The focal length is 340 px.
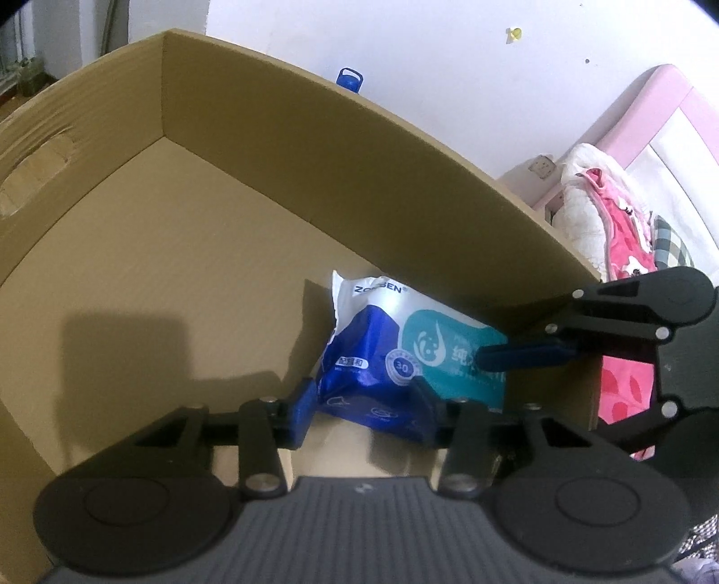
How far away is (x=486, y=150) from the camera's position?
106.7 cm

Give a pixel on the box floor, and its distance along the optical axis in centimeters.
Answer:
(157, 269), 18.7 centimeters

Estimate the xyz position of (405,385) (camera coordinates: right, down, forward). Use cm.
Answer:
(1.9, 3.6, 15.2)

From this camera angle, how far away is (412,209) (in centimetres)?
20.1

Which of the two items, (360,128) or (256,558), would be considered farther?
(360,128)

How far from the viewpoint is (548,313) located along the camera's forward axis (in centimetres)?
21.1

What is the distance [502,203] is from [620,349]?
0.10 m

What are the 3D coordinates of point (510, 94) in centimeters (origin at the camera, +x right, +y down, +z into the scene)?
(46.6, -68.1, 82.7)

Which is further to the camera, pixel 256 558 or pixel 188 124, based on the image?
pixel 188 124

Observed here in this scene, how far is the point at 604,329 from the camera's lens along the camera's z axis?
0.13 meters

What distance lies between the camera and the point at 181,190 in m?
0.22

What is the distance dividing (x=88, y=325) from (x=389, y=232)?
8.28 inches

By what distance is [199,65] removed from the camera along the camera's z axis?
0.555ft

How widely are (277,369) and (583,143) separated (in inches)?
47.72

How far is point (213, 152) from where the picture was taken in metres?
0.23

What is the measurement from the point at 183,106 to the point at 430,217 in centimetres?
21.2

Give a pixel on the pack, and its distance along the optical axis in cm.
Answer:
(382, 341), 15.8 cm

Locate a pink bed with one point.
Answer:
(651, 135)

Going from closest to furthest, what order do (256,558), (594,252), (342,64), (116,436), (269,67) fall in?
(256,558) < (116,436) < (269,67) < (594,252) < (342,64)

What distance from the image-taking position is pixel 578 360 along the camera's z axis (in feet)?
0.52
